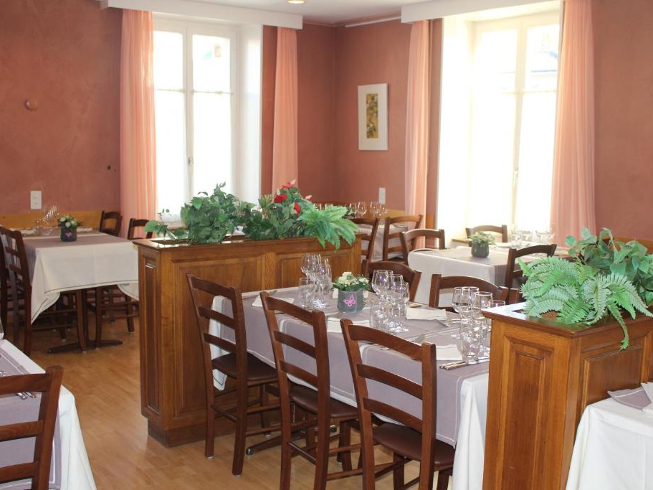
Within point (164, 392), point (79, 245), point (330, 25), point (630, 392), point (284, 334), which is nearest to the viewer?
point (630, 392)

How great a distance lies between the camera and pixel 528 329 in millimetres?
2154

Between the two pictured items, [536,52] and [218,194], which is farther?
[536,52]

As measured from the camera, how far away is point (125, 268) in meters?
5.81

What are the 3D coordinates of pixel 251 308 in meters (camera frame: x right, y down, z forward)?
(-0.38, 0.32, 3.71)

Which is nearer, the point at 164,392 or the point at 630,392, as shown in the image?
the point at 630,392

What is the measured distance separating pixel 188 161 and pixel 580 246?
6137 mm

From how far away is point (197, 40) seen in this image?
794 cm

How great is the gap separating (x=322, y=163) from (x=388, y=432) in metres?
6.02

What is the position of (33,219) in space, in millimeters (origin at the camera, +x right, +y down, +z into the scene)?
(-2687, -230, 6786)

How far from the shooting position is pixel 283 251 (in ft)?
14.1

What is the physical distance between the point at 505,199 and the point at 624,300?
517 cm

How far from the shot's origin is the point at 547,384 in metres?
2.11

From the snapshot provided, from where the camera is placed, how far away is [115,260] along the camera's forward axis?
576 centimetres

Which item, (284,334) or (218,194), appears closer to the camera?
(284,334)

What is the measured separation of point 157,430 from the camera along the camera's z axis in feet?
13.4

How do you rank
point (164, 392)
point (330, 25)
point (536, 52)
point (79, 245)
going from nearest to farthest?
point (164, 392)
point (79, 245)
point (536, 52)
point (330, 25)

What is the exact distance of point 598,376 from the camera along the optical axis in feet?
7.13

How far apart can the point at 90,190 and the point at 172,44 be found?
6.02ft

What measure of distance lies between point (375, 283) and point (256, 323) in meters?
0.70

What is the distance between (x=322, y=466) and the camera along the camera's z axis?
10.3 ft

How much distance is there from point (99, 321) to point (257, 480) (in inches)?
107

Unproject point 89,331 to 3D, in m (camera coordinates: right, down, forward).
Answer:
(-2.08, 0.76, 6.49)
